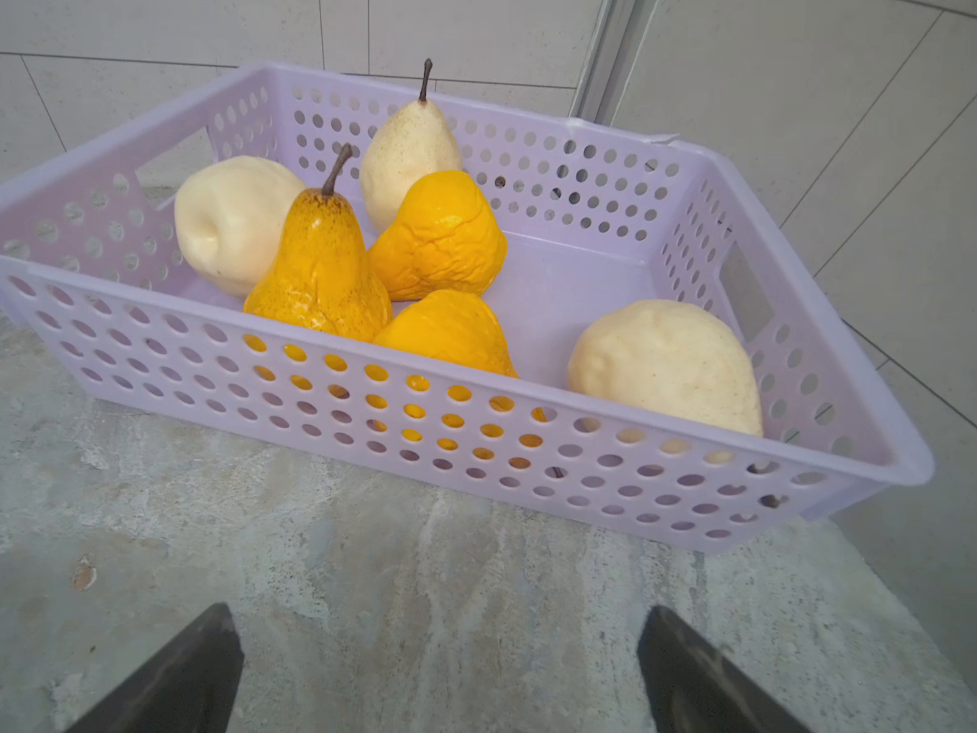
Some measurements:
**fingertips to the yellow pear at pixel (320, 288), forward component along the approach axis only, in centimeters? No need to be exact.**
11 centimeters

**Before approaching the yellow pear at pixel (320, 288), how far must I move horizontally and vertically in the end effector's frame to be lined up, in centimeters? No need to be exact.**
left by 5 centimeters and up by 4 centimeters

